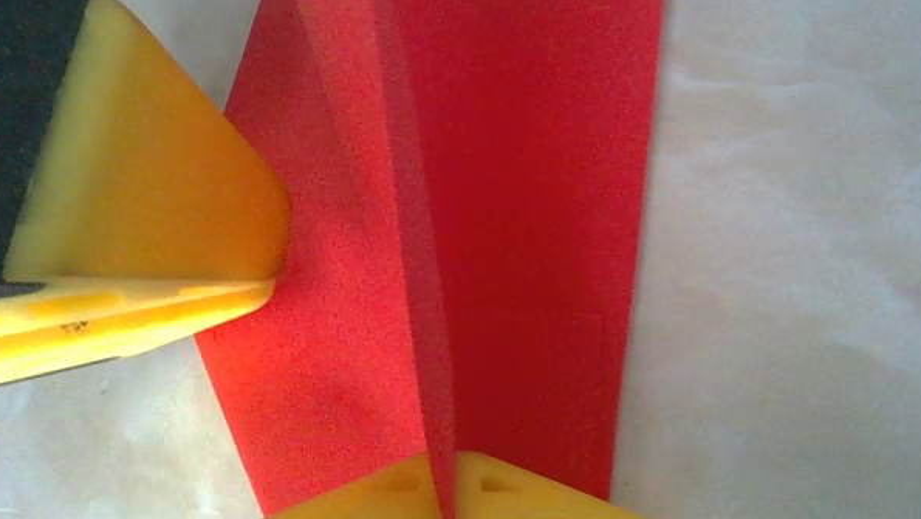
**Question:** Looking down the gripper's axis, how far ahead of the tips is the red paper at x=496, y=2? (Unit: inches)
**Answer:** 2.3

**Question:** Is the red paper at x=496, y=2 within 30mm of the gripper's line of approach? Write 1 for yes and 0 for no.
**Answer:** 0

